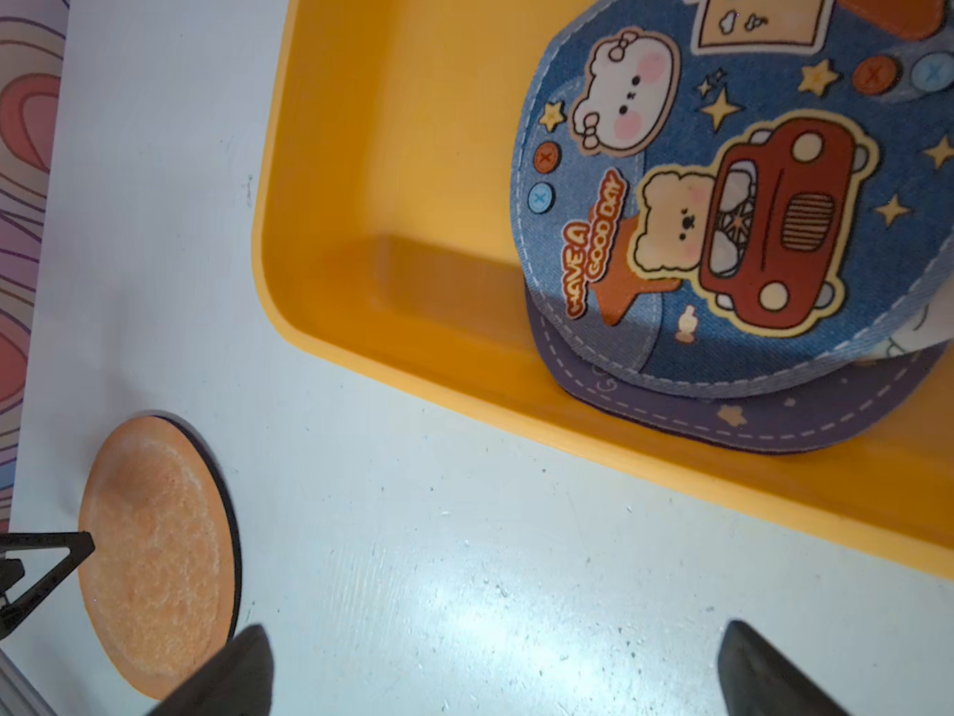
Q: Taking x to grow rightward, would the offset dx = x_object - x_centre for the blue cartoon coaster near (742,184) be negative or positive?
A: positive
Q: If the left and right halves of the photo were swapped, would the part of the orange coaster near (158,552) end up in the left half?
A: no
